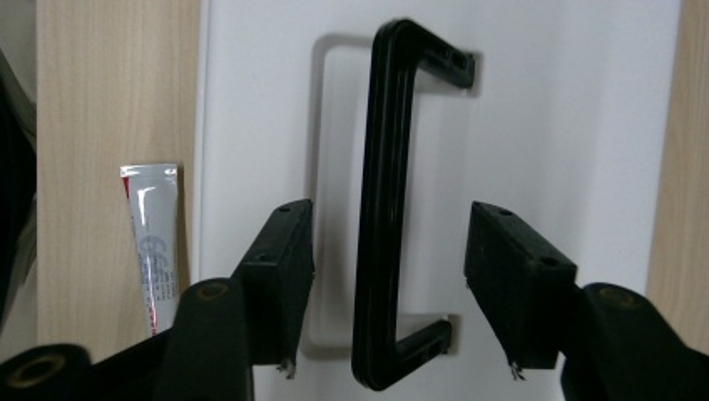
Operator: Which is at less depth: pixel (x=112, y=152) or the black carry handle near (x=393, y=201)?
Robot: the black carry handle near (x=393, y=201)
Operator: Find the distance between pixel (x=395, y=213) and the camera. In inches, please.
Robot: roughly 3.6 inches
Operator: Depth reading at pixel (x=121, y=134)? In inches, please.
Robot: roughly 9.5 inches
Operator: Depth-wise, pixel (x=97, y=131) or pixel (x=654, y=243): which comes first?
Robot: pixel (x=97, y=131)
